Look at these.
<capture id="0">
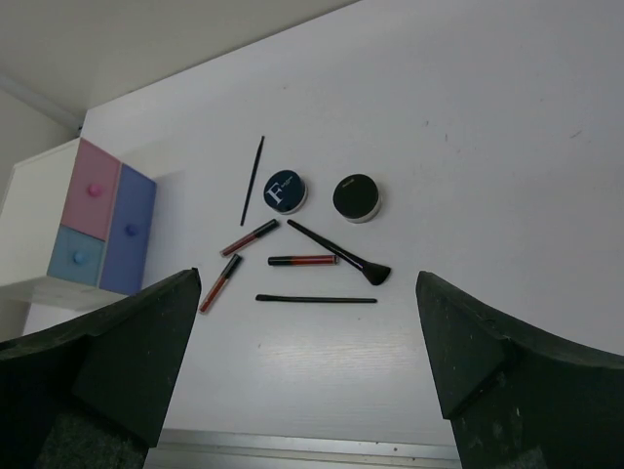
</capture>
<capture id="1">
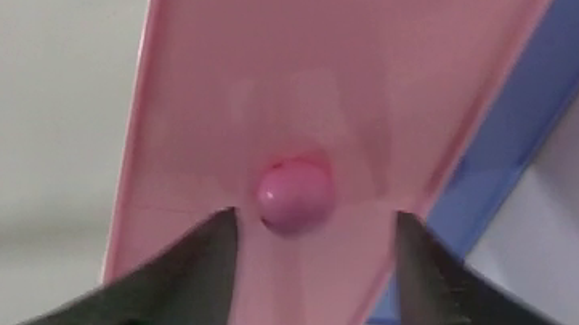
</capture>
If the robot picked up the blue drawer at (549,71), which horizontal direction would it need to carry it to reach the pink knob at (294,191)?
left
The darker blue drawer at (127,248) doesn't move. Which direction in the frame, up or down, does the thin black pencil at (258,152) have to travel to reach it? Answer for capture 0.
down
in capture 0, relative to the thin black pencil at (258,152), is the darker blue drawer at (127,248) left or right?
left
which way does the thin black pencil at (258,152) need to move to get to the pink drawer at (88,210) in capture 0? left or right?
left
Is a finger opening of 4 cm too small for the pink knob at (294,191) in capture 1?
no
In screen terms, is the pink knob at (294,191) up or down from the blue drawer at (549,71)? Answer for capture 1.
down
